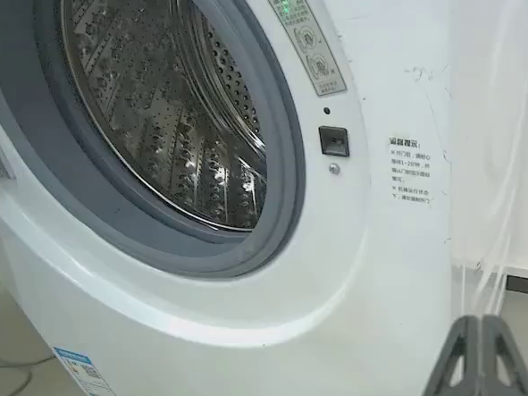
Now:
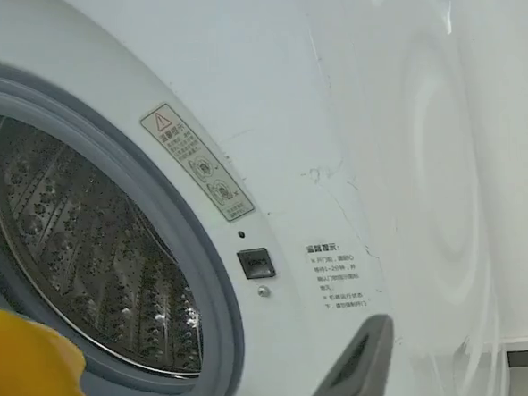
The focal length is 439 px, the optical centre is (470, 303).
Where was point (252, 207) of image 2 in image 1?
[344, 88]
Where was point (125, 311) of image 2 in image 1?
[159, 152]
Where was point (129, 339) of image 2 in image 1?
[163, 181]
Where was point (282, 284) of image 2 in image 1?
[354, 166]
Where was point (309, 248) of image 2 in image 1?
[392, 140]
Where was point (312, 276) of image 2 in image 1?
[387, 166]
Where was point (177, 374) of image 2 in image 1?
[212, 223]
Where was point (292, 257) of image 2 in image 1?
[374, 145]
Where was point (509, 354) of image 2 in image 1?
[509, 278]
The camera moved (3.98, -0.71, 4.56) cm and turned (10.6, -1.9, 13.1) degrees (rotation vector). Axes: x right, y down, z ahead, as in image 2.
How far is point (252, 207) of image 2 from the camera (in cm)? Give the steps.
In image 1: (344, 88)
Lens distortion: small
Without the rotation = (344, 88) rotated by (-10.6, 1.9, -13.1) degrees = (334, 211)
Disparity in x = 334 − 252 = 82 px
Pixels from centre = 334 − 470 = -136 px
Depth = (focal length × move right − pixels from centre × move ahead) ÷ disparity = (439 × 3.98 − (-136) × 4.56) ÷ 82 = (1747.22 − (-620.16)) ÷ 82 = 2367.38 ÷ 82 = 28.9 cm
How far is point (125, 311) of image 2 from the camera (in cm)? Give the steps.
In image 1: (159, 152)
Lens distortion: too large to triangulate
Depth ≈ 56.6 cm
